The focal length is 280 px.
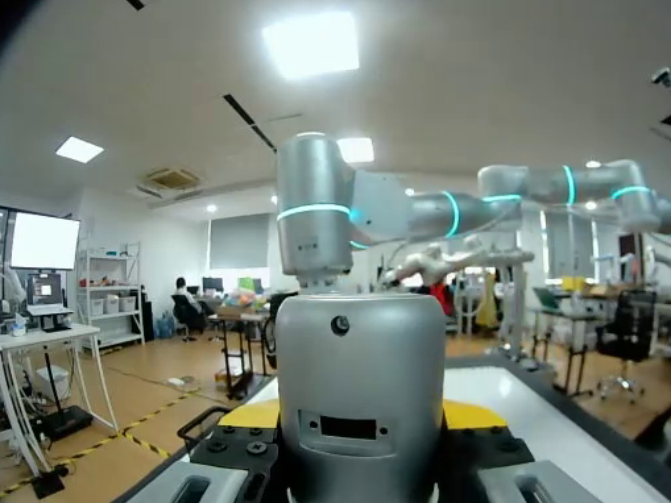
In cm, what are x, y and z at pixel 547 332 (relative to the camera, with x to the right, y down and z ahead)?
(208.5, 75.7, 209.0)

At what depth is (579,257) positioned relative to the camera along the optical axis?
3382mm

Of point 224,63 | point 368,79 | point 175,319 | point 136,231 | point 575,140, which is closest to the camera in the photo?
point 224,63

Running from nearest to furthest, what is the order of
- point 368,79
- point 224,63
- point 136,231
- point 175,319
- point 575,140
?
1. point 224,63
2. point 368,79
3. point 575,140
4. point 136,231
5. point 175,319

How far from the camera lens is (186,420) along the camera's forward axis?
5.233 feet

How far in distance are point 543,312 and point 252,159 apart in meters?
3.80

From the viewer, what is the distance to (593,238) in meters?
3.30

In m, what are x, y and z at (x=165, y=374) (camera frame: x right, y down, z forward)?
(-1.968, 1.299, 2.503)

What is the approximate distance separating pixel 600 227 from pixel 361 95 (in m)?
4.50

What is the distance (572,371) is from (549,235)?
269.5cm

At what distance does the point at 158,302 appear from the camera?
4497 mm

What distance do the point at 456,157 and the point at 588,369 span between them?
315.1 cm

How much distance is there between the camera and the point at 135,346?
11.423 feet

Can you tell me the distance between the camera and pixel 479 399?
0.44m

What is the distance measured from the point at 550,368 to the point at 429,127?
2.68m

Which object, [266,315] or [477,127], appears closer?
[266,315]

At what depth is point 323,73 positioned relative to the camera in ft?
6.37

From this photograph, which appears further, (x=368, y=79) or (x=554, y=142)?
(x=554, y=142)

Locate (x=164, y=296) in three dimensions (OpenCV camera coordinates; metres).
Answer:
(-3.332, 0.766, 4.614)

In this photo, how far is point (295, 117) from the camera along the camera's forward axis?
262.5 centimetres

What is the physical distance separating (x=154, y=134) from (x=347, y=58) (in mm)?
2187

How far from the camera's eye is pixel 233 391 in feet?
6.91

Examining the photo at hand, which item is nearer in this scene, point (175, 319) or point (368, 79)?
point (368, 79)
